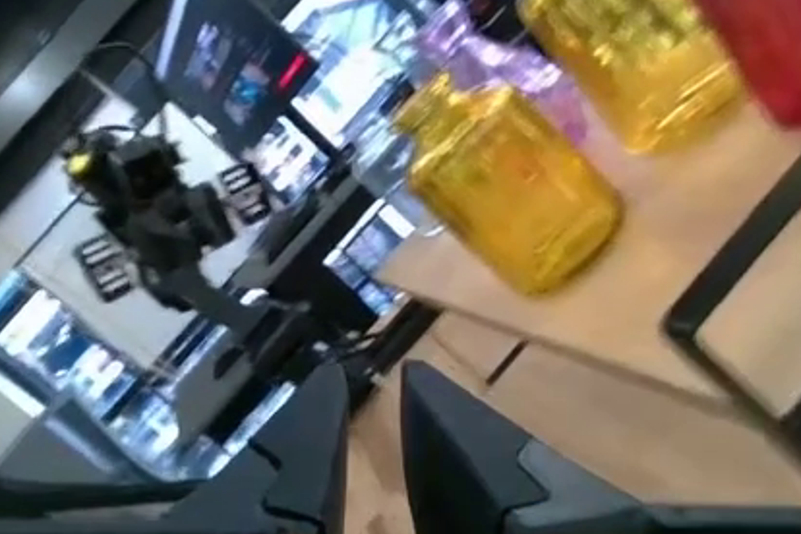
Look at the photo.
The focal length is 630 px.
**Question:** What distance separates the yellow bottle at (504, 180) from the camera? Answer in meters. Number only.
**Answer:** 0.251

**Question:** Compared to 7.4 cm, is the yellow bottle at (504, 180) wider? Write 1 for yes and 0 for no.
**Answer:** 0

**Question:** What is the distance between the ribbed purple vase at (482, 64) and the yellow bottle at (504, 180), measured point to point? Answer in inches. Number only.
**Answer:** 5.5

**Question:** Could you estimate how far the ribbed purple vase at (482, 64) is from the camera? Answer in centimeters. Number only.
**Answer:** 36.1

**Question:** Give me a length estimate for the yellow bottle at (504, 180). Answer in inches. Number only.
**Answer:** 3.8

